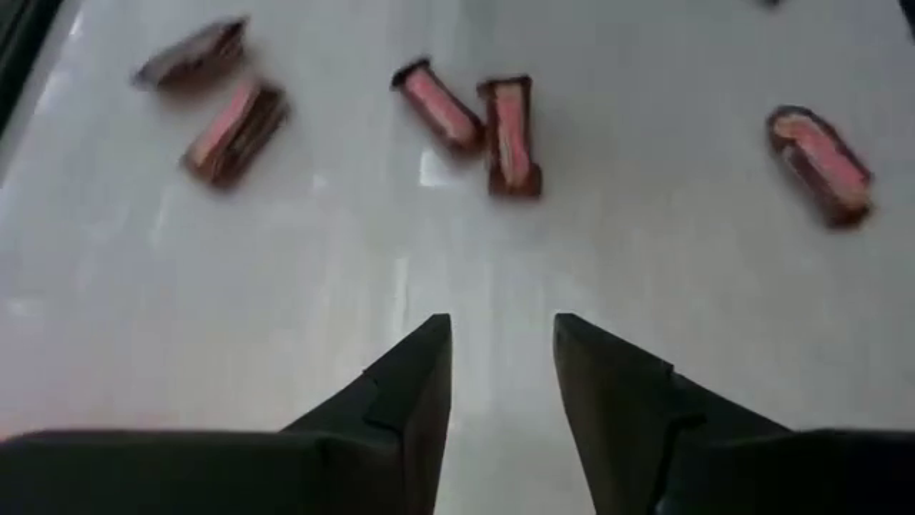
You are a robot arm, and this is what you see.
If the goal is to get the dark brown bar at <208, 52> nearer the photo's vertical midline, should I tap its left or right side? Left.
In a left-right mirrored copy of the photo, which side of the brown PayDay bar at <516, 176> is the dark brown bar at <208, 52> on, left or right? Right.
